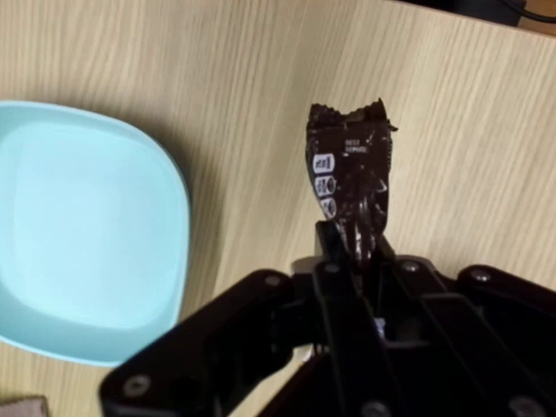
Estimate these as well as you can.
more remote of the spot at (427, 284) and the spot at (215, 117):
the spot at (215, 117)
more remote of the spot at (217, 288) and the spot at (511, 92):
the spot at (217, 288)
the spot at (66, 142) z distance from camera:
319 millimeters
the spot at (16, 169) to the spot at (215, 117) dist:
166 millimeters
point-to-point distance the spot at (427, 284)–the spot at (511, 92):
212 millimeters
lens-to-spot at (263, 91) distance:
294 millimeters
